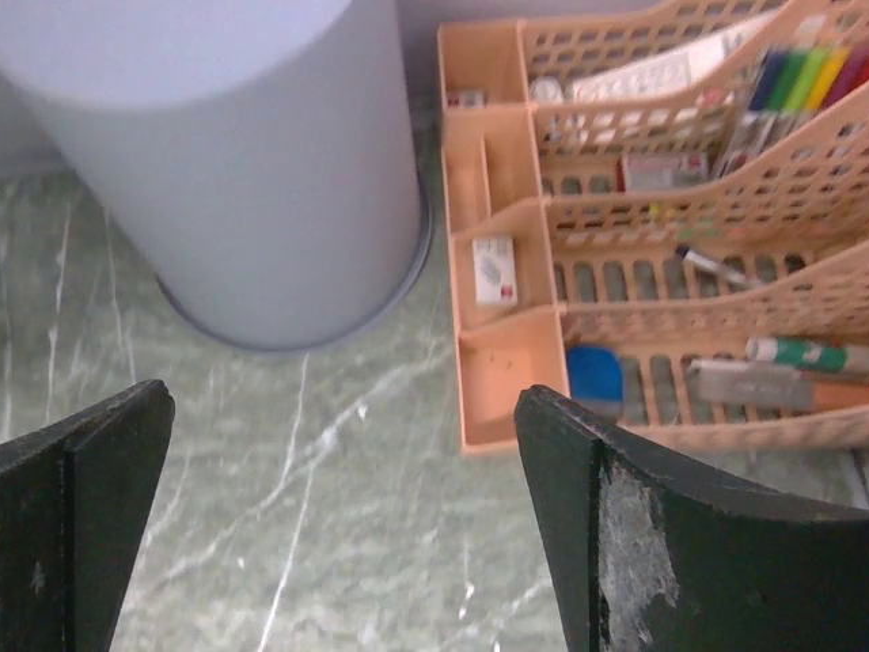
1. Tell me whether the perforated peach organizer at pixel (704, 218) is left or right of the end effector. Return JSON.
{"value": "right"}
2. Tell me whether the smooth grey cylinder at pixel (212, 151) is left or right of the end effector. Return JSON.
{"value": "left"}
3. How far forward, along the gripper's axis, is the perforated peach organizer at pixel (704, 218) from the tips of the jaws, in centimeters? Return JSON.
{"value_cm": 25.7}
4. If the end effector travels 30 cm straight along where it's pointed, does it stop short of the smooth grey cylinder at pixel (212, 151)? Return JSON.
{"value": false}
